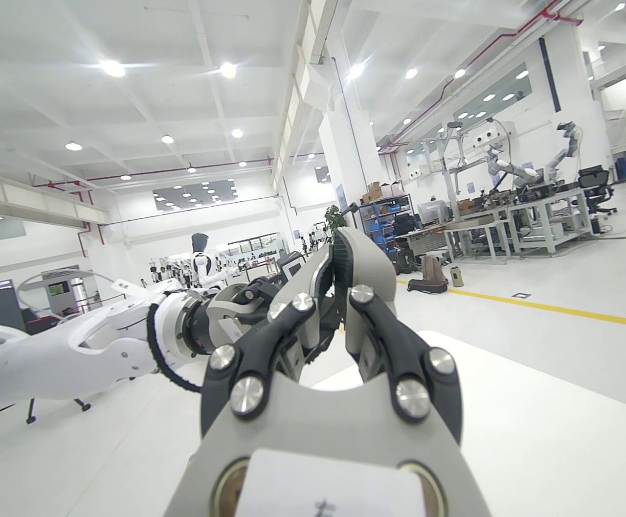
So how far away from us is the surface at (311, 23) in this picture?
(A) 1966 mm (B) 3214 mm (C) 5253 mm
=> B
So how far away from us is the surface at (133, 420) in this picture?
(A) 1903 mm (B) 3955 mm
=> A
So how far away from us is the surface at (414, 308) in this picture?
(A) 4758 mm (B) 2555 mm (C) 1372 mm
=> B
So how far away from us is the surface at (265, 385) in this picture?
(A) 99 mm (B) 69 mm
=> B
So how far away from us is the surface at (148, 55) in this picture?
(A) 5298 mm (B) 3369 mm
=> B
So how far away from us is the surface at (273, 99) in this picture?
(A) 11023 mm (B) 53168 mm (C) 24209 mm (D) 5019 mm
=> D
